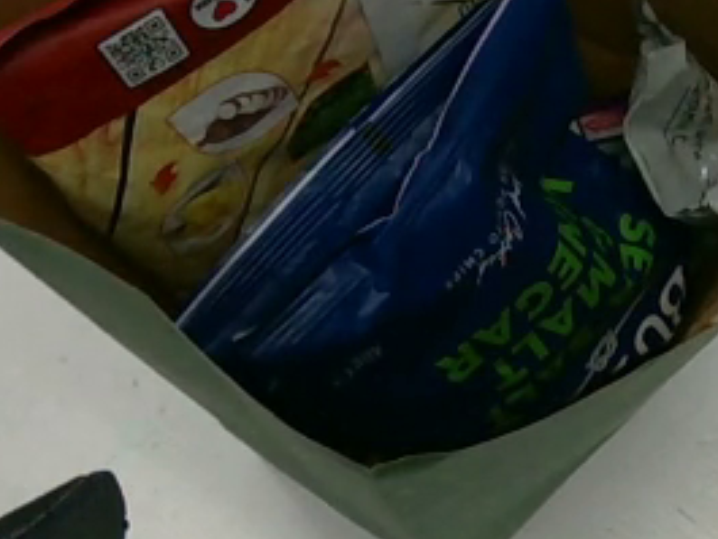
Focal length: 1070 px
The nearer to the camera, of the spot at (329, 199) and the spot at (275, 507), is the spot at (329, 199).
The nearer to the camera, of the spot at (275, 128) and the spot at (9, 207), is the spot at (9, 207).
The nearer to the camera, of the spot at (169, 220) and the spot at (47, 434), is the spot at (169, 220).
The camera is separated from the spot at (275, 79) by 10 inches.
